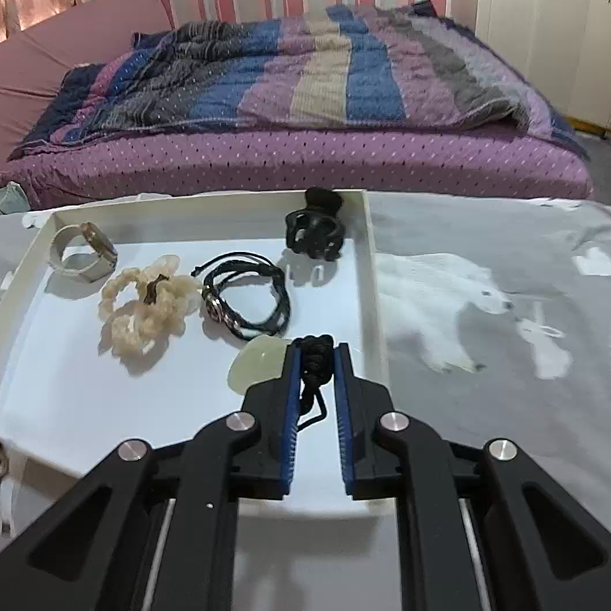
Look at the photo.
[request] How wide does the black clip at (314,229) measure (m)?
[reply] 0.047 m
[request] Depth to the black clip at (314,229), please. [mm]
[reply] 267 mm
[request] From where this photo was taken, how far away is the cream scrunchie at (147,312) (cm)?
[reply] 24.3 cm
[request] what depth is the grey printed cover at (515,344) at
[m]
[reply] 0.223 m
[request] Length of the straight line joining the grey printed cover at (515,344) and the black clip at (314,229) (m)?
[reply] 0.174 m
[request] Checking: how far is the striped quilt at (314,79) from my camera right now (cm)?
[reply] 107.1 cm
